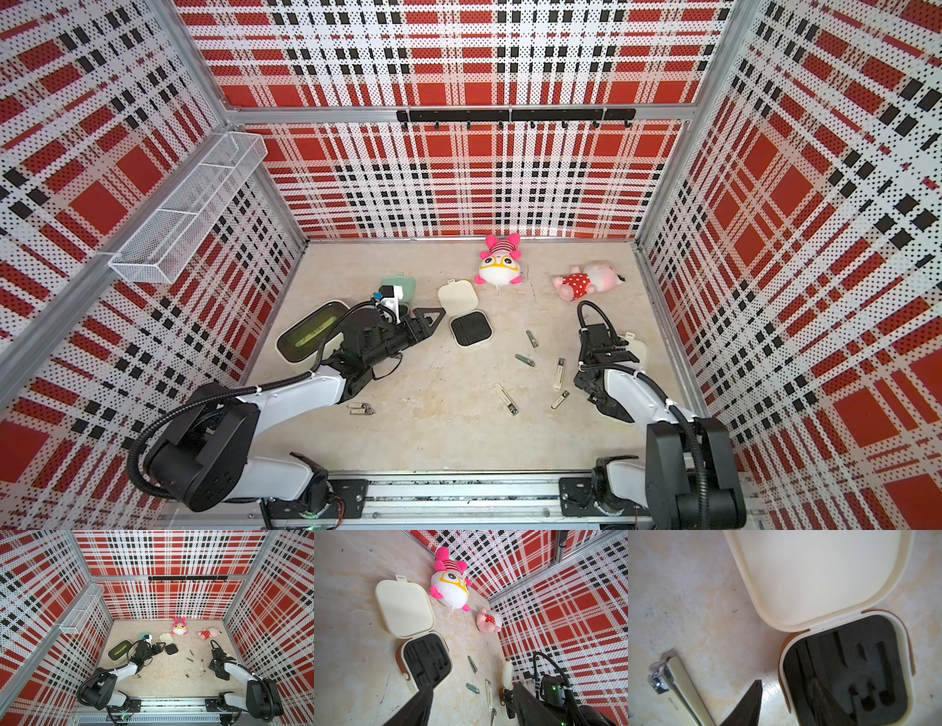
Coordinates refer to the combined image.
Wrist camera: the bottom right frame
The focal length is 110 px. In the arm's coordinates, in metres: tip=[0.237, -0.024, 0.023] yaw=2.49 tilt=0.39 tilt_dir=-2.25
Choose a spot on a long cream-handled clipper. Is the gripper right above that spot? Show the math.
Long cream-handled clipper: pixel (679, 691)
Where the gripper would land: (785, 685)
Offset right in the picture ≈ -0.097 m
Offset up in the picture ≈ -0.006 m
Picture right, in the arm's axes = (cos(yaw), sin(yaw)) = (cos(2.49), sin(2.49)) = (-0.795, 0.606)
Picture up, in the arm's axes = (-sin(yaw), cos(yaw)) = (-0.606, -0.795)
Move = offset right * picture right + offset up * picture up = -0.097 * (-0.795, 0.606) + (-0.006) * (-0.606, -0.795) = (0.081, -0.054) m
New position = tip + move = (0.237, -0.024) + (0.081, -0.054) = (0.318, -0.078) m
Length of the move = sqrt(0.081^2 + (-0.054)^2) = 0.097 m
Lined up (within 0.02 m)? 0.097 >= 0.02, so no
